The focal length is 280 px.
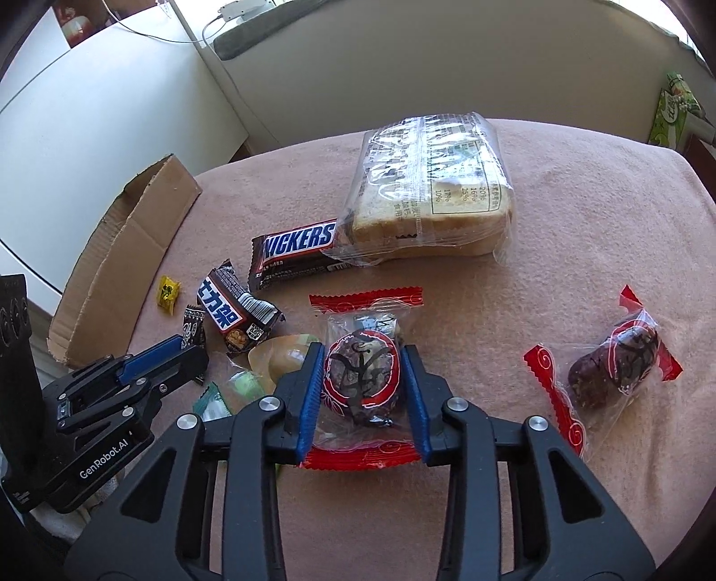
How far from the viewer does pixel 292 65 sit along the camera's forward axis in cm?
47.5

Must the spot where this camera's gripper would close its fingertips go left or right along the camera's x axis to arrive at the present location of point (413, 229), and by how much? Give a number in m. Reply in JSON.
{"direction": "right", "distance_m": 0.023}

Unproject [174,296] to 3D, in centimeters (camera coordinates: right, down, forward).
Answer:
(-15.2, 1.1, 19.1)

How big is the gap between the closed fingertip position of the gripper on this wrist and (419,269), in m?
0.06

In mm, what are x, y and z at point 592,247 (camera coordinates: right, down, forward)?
(138, -21, 119)

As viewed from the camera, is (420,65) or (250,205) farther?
(420,65)

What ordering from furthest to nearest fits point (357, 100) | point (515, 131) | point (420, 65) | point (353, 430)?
1. point (357, 100)
2. point (420, 65)
3. point (515, 131)
4. point (353, 430)

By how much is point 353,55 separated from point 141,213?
1.718 feet

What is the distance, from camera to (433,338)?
12.7 centimetres

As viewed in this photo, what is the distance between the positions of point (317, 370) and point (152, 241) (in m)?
0.24

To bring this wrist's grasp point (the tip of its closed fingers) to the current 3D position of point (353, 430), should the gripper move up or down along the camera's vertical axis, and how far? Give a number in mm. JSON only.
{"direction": "down", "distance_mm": 21}

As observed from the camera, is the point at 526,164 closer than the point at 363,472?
No

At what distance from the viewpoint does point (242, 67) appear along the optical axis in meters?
0.48

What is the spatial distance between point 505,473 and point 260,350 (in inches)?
5.42

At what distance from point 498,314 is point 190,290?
221 mm

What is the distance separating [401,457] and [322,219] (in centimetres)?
15.6

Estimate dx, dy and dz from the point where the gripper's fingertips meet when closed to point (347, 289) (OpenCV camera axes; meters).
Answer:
(-0.008, -0.033, 0.027)

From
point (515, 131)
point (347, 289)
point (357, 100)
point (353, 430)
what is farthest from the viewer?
point (357, 100)

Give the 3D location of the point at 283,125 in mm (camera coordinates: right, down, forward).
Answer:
(-198, -410, 618)

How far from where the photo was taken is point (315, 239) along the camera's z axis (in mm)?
156

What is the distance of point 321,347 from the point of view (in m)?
0.11

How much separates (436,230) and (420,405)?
0.07 meters

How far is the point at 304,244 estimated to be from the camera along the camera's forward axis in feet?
0.51

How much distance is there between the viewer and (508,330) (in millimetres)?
116

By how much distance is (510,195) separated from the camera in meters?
0.10

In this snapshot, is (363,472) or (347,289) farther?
(347,289)

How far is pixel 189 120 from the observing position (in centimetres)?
47.4
